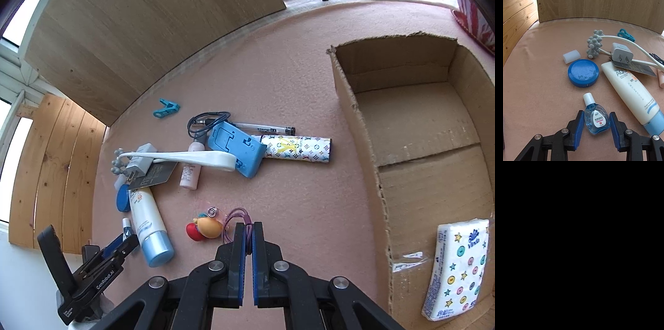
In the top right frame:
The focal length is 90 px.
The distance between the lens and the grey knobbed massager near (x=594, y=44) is 13.7 cm.
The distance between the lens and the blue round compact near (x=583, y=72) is 14.0 cm.
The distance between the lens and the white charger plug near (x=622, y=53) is 14.5 cm.
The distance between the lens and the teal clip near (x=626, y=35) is 20.6 cm.
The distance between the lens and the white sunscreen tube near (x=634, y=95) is 12.0 cm.
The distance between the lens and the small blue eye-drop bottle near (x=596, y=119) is 11.1 cm.
